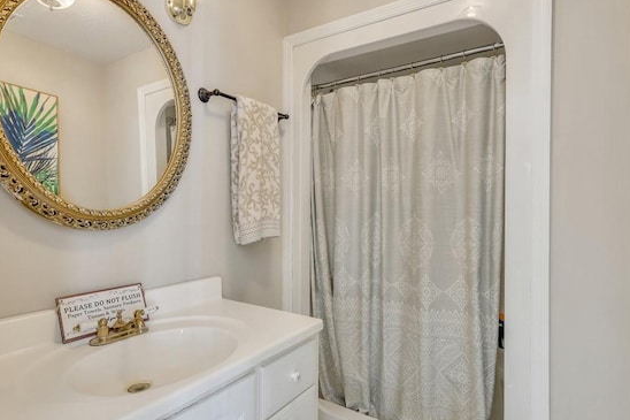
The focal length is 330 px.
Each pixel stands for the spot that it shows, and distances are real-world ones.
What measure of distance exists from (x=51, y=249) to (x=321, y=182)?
1.23 metres

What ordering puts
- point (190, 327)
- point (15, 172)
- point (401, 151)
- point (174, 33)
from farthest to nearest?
1. point (401, 151)
2. point (174, 33)
3. point (190, 327)
4. point (15, 172)

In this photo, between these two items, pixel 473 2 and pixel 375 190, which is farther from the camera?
pixel 375 190

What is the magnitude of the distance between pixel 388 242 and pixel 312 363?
77cm

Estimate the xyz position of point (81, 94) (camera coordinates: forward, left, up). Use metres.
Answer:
(1.04, 0.69, 0.34)

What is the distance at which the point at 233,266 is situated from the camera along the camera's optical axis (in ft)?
4.91

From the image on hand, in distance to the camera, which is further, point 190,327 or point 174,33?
point 174,33

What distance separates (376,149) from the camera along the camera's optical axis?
171 centimetres

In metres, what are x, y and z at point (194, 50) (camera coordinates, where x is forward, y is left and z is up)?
(1.36, 0.47, 0.63)

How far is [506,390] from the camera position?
46.8 inches

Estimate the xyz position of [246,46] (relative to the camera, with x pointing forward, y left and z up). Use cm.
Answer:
(159, 31, 75)

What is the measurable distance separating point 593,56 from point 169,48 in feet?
4.78

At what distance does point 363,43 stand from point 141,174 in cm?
111

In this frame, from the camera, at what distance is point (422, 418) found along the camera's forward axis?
1510mm

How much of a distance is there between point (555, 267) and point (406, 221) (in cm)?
64

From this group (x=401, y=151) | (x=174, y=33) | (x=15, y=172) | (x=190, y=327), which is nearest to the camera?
(x=15, y=172)

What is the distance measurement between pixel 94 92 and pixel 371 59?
1.68 m

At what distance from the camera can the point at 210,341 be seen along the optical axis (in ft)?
3.41

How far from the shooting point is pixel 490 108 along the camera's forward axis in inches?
56.6

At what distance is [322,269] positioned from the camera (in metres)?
1.84

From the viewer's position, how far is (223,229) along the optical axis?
1449 millimetres

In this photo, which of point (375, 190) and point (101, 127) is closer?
point (101, 127)

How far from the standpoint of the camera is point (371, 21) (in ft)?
5.03
